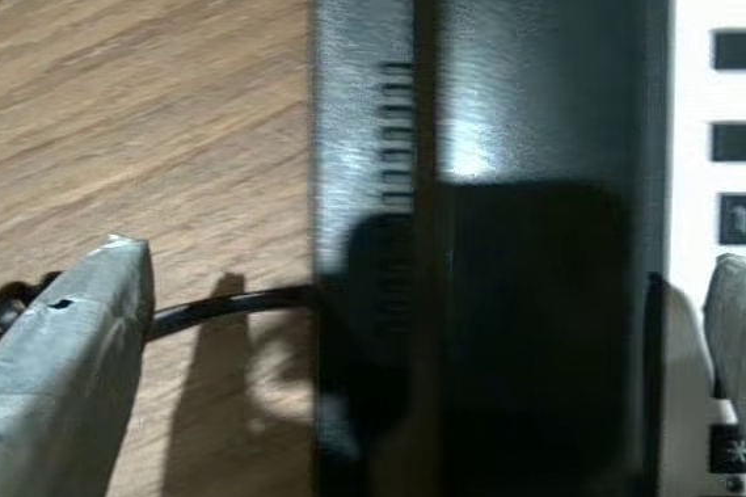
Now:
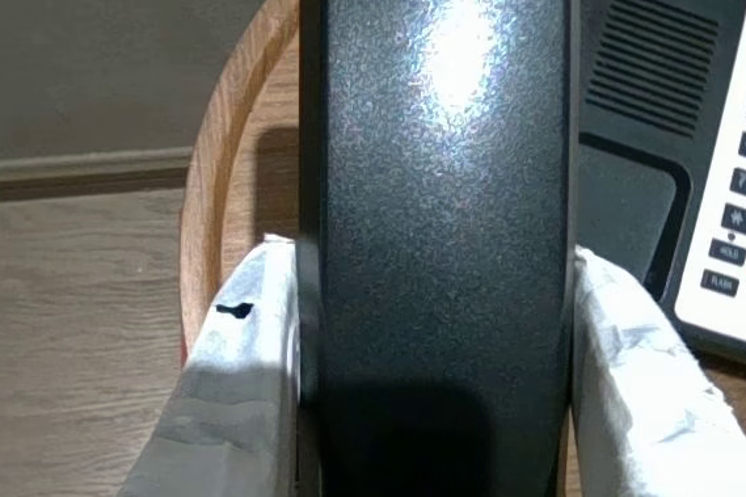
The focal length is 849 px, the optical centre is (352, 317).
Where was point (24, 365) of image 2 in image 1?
out of view
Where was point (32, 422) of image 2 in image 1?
out of view
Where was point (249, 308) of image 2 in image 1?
on the gripper
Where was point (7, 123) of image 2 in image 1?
out of view
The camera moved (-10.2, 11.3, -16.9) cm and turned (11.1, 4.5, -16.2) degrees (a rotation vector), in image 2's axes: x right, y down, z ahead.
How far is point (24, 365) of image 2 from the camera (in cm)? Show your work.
Match in image 1: out of view, so can't triangulate
Depth by eye: about 91.5 cm
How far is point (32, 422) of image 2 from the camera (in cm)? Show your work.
Match in image 1: out of view, so can't triangulate
Depth by eye: about 89.8 cm
